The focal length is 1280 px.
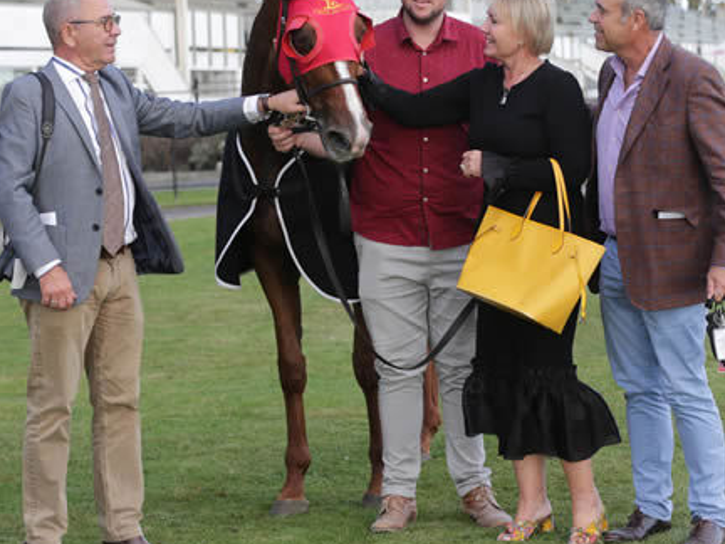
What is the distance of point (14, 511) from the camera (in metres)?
5.29

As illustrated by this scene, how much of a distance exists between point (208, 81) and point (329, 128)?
1034 inches

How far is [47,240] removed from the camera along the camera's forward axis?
411 centimetres

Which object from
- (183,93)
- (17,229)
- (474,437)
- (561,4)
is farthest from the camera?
(561,4)

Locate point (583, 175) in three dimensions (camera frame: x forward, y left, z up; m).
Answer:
(4.41, -0.76, 0.33)

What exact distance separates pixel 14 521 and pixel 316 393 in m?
2.63

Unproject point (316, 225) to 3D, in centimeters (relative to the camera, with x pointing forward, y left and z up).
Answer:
(502, 18, 18)

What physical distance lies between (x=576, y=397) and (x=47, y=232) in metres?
1.88

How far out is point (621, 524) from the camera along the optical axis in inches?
188

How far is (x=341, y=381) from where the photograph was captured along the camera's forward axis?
7.82 metres

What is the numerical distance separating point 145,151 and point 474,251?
21.9 m

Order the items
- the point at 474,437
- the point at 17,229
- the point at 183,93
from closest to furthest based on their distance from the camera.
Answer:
the point at 17,229
the point at 474,437
the point at 183,93

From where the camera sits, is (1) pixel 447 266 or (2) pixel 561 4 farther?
(2) pixel 561 4

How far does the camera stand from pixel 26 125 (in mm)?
4118

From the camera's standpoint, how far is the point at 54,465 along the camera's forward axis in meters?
4.26

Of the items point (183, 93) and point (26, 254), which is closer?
point (26, 254)

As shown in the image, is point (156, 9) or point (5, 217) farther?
point (156, 9)

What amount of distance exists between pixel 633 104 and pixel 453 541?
1649mm

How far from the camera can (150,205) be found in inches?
177

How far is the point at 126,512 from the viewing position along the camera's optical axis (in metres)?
4.46

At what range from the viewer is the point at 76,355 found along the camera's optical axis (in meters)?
4.26

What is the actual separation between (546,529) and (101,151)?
6.77ft

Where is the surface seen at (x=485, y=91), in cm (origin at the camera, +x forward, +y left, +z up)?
(448, -43, 63)
